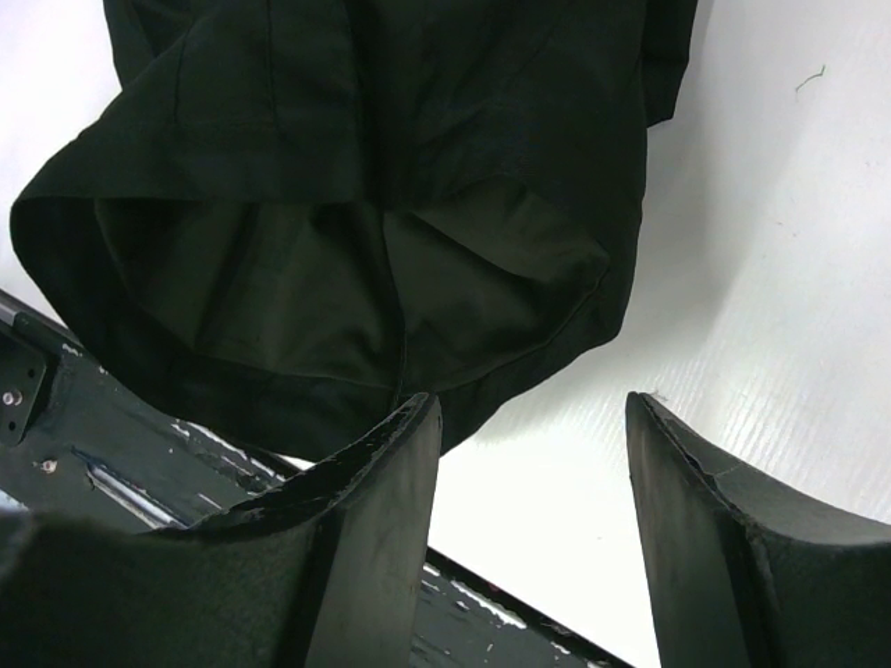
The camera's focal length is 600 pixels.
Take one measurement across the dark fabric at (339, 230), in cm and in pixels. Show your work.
Real size ≈ 25.3 cm
Edge pixels: (11, 230), (638, 230)
Size in pixels = 638 − 11 = 627 px
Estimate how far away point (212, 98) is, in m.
0.271
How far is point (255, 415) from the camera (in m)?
0.314
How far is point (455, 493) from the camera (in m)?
0.340
